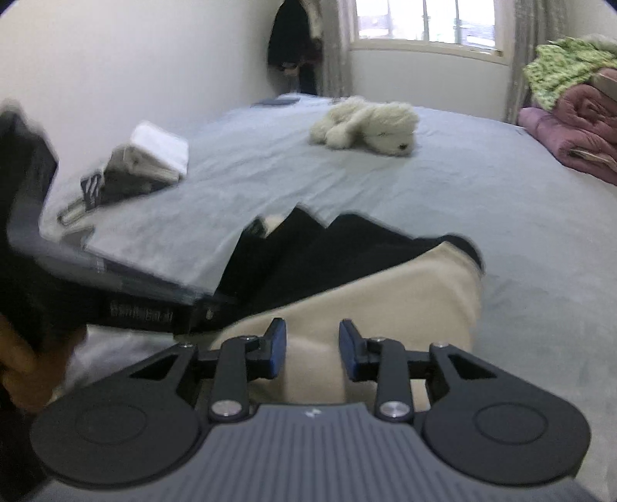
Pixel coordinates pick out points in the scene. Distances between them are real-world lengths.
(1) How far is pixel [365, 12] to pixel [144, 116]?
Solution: Straight line: 85.8 in.
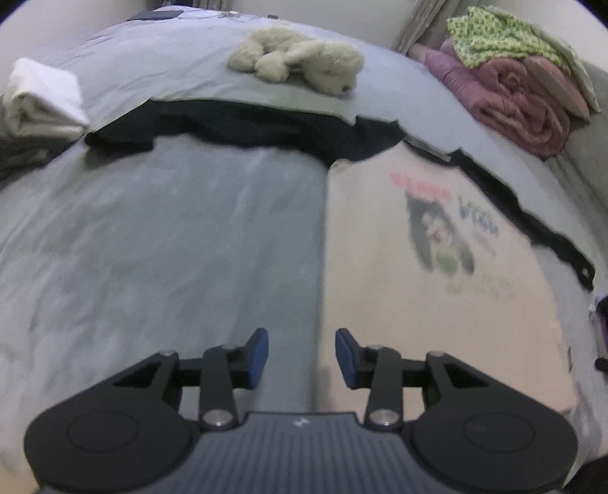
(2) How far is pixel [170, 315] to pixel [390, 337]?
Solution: Straight line: 7.0 in.
